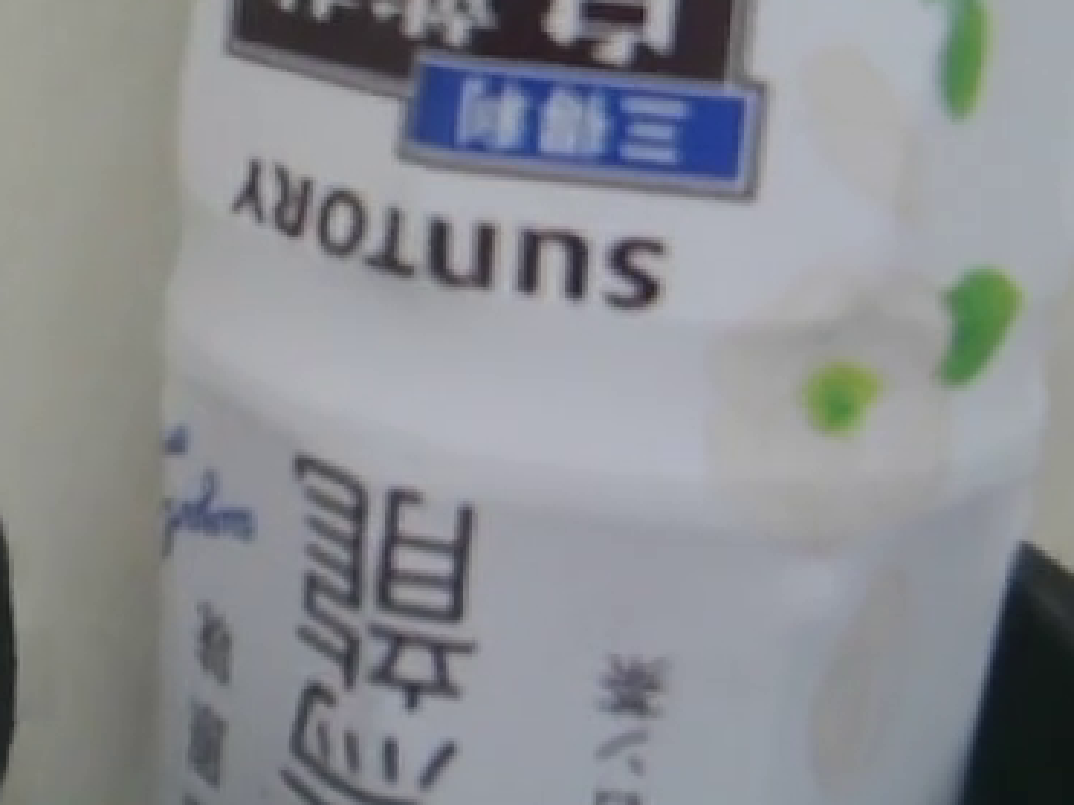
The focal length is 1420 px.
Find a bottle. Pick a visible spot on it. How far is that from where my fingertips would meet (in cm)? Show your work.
Where the fingertips would meet: pixel (486, 618), depth: about 12.0 cm
Bottle: pixel (649, 41), depth: about 7.4 cm
Forward = object depth - fingertip depth = 7.4 - 12.0 = -4.6 cm
Right of the fingertips: about 0.8 cm
Down from the fingertips: about -4.2 cm
Total distance = sqrt(forward^2 + right^2 + down^2) = sqrt((-4.6)^2 + 0.8^2 + (-4.2)^2) = 6.3 cm
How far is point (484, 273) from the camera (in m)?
0.078
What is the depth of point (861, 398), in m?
0.080
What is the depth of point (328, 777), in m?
0.088
